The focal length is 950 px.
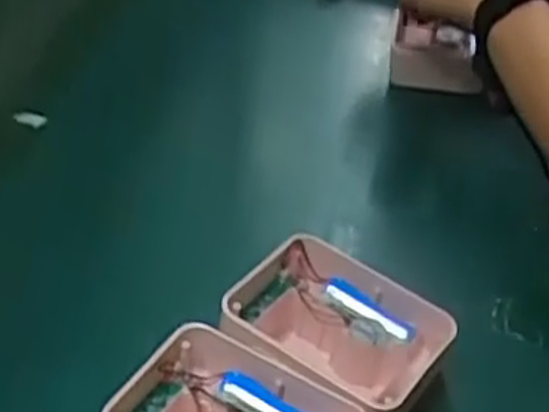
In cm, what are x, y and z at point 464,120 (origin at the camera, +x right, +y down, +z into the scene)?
(18.1, -8.1, 91.3)

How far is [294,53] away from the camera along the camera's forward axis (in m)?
1.229

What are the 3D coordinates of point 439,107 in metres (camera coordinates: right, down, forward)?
(0.157, -0.094, 0.918)

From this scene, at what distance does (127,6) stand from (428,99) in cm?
58.2

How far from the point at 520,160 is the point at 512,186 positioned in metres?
0.038

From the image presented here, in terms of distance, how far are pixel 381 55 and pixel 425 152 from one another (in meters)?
0.109

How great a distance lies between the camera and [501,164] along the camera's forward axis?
91.6cm

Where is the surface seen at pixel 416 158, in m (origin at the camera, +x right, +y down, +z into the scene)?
(0.146, -0.048, 0.978)

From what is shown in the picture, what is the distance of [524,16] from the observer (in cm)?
70.1

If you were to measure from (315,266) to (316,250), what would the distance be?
1.2 cm

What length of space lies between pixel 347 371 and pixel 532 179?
397mm

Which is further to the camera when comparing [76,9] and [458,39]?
[76,9]

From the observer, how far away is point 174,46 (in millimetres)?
1360

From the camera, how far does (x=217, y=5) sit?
123.1 centimetres

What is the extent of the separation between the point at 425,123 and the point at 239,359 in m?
0.445

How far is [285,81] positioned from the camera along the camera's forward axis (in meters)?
1.287

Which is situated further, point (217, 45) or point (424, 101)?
point (217, 45)

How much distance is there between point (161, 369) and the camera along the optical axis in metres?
0.541

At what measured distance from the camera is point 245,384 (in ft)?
1.809

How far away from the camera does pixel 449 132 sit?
36.75 inches
